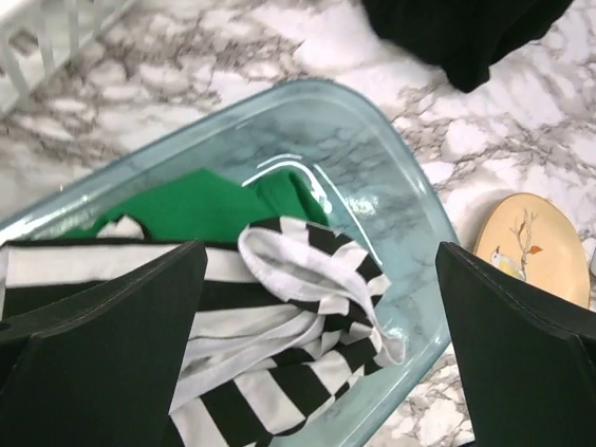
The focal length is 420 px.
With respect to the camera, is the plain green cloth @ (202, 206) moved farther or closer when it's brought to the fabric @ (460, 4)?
Farther
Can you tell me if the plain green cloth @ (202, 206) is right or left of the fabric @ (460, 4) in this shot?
Left
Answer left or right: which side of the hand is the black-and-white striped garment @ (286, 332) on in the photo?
Left
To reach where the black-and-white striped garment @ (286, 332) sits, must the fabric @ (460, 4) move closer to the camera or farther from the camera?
Closer
